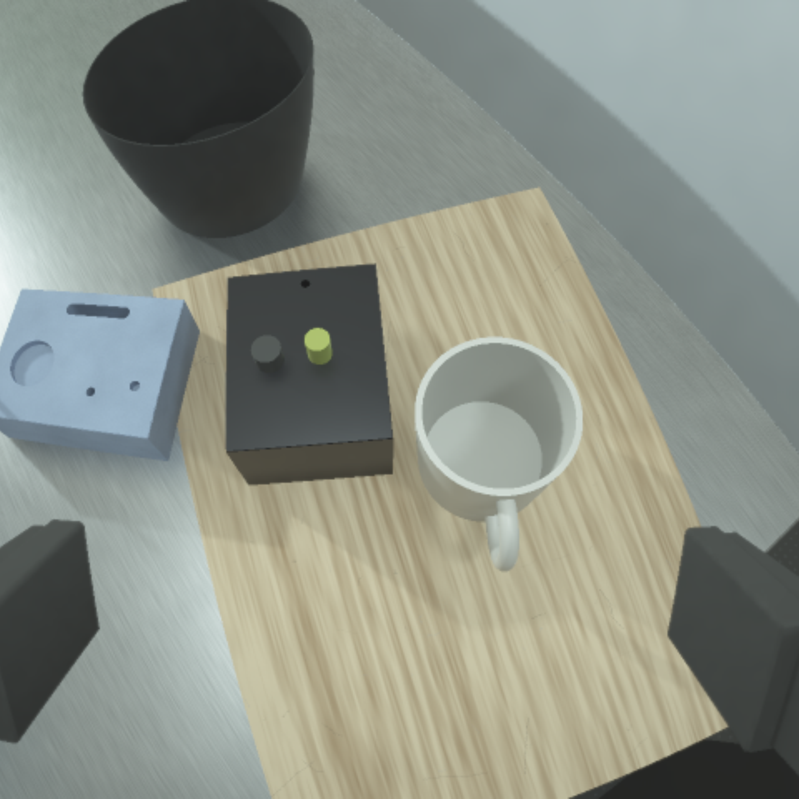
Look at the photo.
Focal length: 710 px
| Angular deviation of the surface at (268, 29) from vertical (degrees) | 6 |
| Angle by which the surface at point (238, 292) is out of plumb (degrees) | 90 |
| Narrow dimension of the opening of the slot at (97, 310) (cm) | 0.8 |
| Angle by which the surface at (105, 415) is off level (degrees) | 0 |
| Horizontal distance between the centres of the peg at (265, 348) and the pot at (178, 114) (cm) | 19.2 |
